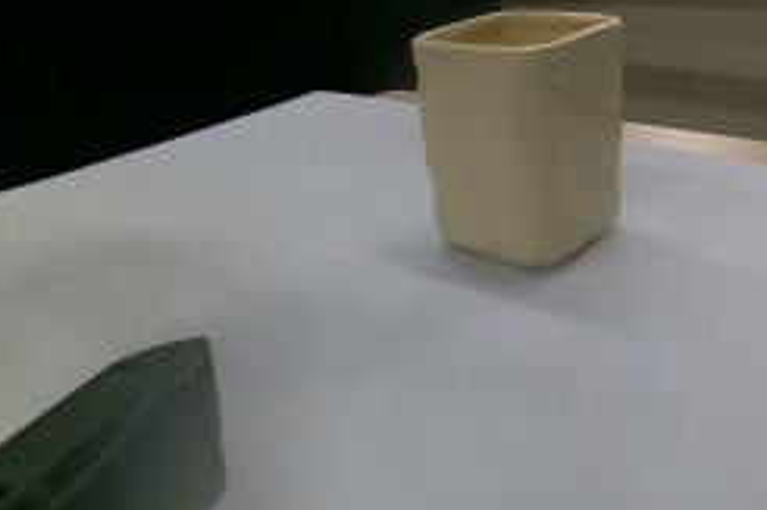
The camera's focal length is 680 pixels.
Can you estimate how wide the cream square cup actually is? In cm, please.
10 cm.

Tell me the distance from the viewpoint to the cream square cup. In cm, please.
28 cm.

